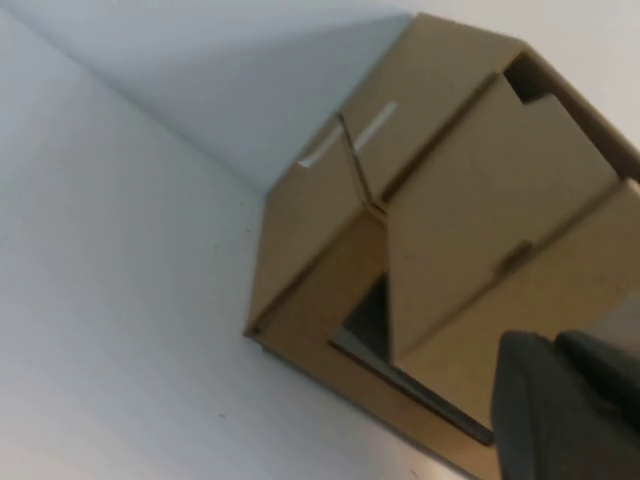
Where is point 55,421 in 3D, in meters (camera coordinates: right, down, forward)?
(-0.123, 0.083, 0.292)

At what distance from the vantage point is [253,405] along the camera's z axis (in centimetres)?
40.2

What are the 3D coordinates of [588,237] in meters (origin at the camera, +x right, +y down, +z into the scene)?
(0.116, -0.004, 0.257)

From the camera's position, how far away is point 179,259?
1.607ft

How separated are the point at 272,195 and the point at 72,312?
14.32 inches

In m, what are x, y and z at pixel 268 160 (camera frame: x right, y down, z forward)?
(-0.053, -0.104, 0.715)

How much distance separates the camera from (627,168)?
0.42 metres

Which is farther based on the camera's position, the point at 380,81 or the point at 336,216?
the point at 380,81

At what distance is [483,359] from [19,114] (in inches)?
16.56

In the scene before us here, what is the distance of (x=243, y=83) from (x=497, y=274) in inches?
18.65

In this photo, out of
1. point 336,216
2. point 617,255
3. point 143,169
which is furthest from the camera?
point 143,169

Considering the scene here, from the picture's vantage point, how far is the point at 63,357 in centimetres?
32.6

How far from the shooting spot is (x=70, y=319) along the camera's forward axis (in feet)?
1.16

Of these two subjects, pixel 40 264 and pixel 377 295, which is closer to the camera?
pixel 40 264

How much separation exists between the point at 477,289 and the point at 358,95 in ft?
1.36

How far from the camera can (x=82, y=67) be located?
680 millimetres

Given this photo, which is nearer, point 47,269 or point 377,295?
point 47,269

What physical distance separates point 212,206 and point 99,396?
0.32 meters

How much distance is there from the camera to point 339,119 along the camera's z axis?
0.65 meters

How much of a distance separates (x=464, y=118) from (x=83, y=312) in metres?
0.27

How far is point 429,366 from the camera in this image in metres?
0.29

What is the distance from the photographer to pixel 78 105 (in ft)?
1.95

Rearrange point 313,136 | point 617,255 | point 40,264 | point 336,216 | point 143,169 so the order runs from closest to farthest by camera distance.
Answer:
point 617,255
point 40,264
point 336,216
point 143,169
point 313,136
